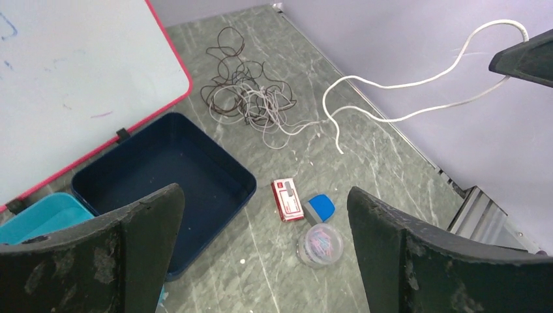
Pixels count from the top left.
Is the navy tray at (169, 154) closest to the right or left edge of the photo?
left
Suppose you stand behind the camera facing the same way. Which shoulder, right or left, is the whiteboard at (94, 74) closer to?
left
